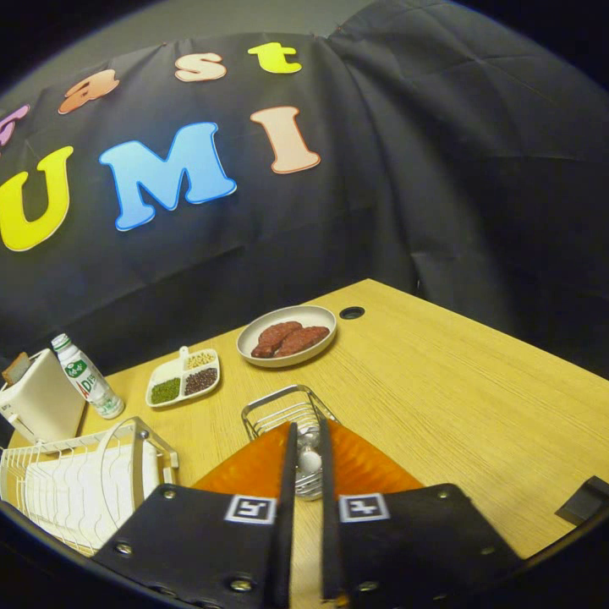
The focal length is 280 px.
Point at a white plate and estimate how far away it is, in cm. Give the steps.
Location: (314, 315)
Opposite edges: (238, 351), (336, 322)
Size in the image = sqrt((336 - 238)^2 + (351 - 322)^2) = 102 px
Physical size ≈ 19.0 cm
Distance from the camera = focal length * physical size / size in the image = 280 * 19.0 / 102 = 52.2 cm
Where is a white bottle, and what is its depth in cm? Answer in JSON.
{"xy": [85, 375], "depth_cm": 33.8}
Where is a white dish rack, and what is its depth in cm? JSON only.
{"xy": [114, 476], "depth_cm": 24.1}
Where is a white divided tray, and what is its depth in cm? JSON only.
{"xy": [174, 369], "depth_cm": 49.2}
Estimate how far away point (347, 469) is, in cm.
9.2
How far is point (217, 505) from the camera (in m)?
0.061
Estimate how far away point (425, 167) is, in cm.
67.4
